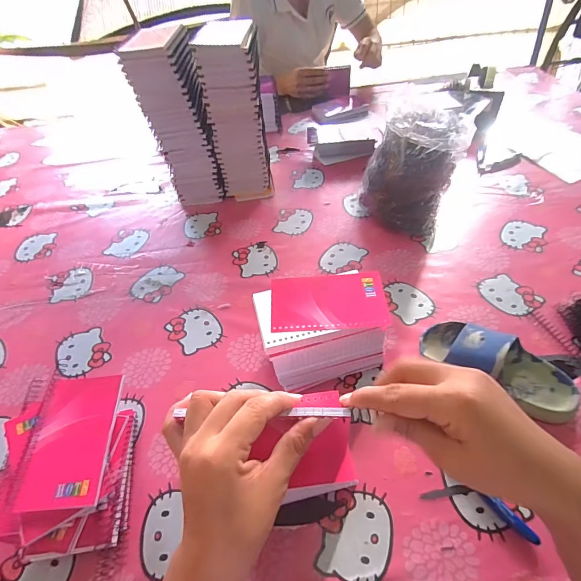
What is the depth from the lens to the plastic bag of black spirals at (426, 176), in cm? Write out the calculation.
Edge pixels: (485, 99), (426, 247)
Physical size parallel to the image plane ~ 27.3 cm
Size in pixels = sqrt((485 - 426)**2 + (247 - 99)**2) = 159 px
Focal length ~ 370 px
Depth = focal length * physical size / size in pixels = 370 * 27.3 / 159 = 63.5 cm
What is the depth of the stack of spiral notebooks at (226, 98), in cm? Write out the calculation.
Edge pixels: (221, 20), (240, 201)
Physical size parallel to the image plane ~ 34.4 cm
Size in pixels = sqrt((240 - 221)**2 + (201 - 20)**2) = 182 px
Depth = focal length * physical size / size in pixels = 370 * 34.4 / 182 = 69.9 cm
